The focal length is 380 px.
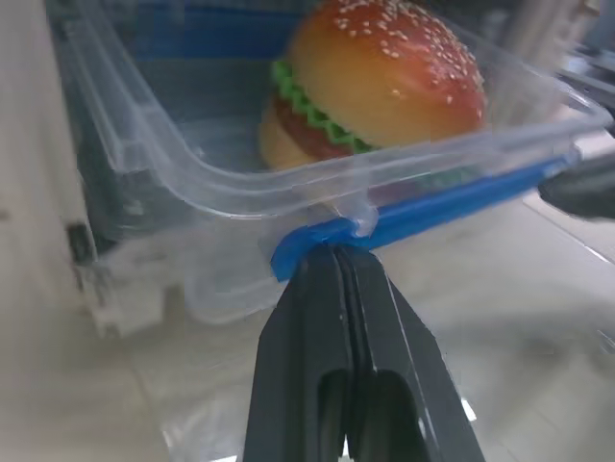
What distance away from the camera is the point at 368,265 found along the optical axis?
0.078m

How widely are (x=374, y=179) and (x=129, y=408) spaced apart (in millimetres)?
126

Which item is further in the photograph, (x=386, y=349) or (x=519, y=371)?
(x=519, y=371)

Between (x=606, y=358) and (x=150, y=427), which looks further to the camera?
(x=606, y=358)

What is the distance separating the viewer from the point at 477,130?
0.164m

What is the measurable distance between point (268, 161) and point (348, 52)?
6.6 cm

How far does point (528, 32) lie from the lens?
220 millimetres

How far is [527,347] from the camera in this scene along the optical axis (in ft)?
0.642

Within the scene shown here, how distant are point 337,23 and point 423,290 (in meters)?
0.142

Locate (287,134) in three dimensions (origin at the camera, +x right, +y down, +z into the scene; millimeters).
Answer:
(-9, -46, 177)

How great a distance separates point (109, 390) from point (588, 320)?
0.830 ft

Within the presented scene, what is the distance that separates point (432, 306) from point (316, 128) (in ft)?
0.374

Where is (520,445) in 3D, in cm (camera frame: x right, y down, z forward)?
(9.0, 9.0, 15.8)

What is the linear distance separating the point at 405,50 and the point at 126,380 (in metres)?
0.171

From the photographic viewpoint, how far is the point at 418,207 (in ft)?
0.371

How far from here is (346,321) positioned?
65mm

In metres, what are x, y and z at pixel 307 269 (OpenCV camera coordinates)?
(0.000, 0.007, 0.078)

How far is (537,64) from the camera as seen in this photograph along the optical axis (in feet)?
0.752

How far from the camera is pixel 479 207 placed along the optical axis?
0.444 ft

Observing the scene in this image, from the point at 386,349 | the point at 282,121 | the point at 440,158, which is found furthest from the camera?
the point at 282,121

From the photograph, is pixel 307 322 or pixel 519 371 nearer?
pixel 307 322

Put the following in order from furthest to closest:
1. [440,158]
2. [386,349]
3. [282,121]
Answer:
[282,121] > [440,158] > [386,349]

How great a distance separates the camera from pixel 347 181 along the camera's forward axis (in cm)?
10.0
